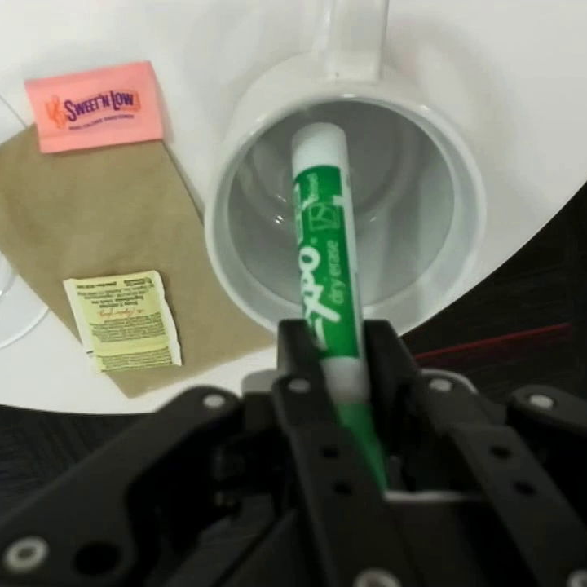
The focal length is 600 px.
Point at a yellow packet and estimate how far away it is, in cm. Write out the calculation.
Location: (126, 321)
Endpoints: (77, 327), (173, 317)
Apparent size = sqrt((173 - 77)^2 + (327 - 317)^2) = 97 px
Real size ≈ 5.6 cm
Depth = focal length * real size / apparent size = 600 * 5.6 / 97 = 34.6 cm
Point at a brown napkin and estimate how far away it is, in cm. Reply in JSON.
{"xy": [107, 220], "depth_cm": 31.2}
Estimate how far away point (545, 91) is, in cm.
27.2
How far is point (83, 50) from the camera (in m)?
0.273
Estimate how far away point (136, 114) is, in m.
0.283
